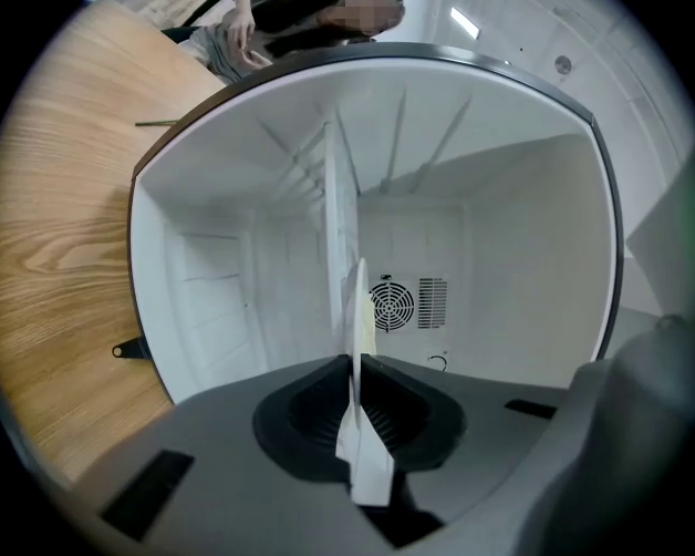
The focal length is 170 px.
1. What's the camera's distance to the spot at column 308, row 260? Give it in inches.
10.7
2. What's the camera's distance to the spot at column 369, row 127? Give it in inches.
3.7
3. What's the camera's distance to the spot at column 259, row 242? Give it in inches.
11.1
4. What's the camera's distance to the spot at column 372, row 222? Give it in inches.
10.0
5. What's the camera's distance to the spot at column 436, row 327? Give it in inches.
10.2
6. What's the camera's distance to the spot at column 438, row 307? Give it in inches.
10.0
